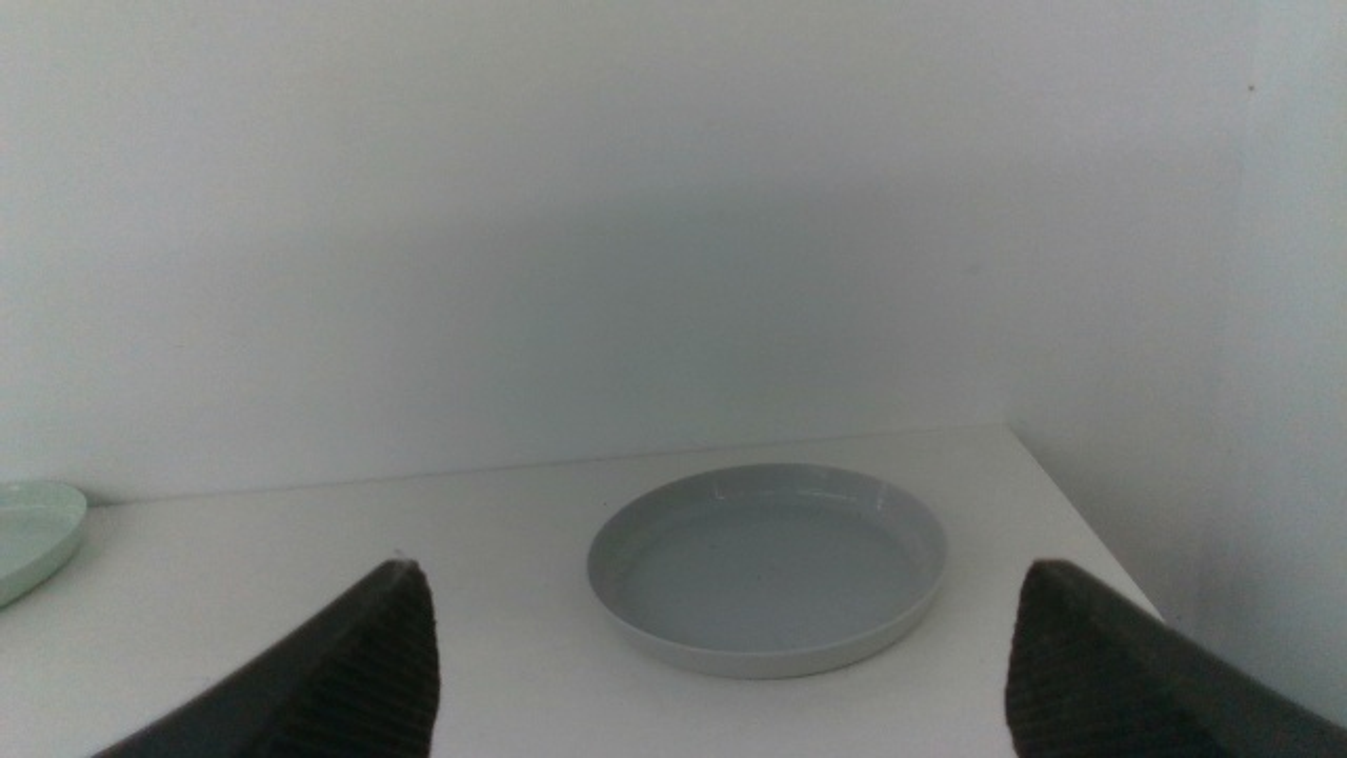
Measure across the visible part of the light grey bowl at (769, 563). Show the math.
True size ≈ 18.0 cm
Opposite edges: (588, 571), (943, 571)
Size in the image = 943 − 588 = 355 px
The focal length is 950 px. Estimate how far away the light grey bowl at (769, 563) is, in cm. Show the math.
Depth = focal length × true size / size in the image = 950 × 18.0 / 355 = 48.2 cm
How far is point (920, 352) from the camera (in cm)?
63.2
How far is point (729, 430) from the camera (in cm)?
65.2
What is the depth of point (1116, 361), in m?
0.64
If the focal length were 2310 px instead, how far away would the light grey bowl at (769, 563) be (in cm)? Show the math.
Depth = focal length × true size / size in the image = 2310 × 18.0 / 355 = 117.1 cm
